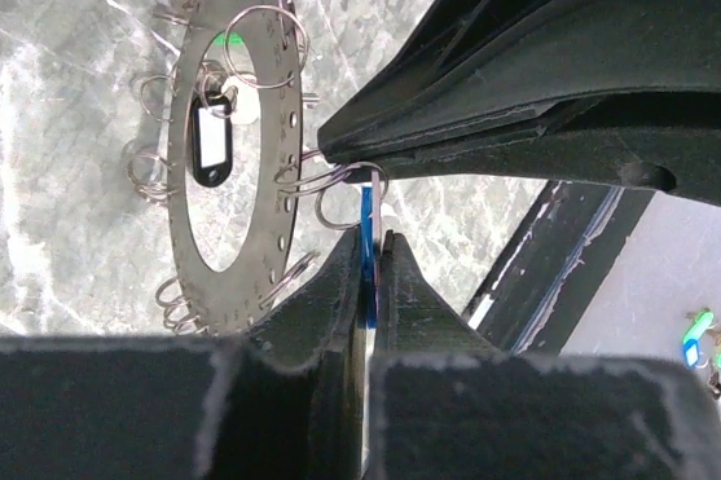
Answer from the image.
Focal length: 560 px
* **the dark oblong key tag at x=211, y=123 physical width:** 2.0 cm
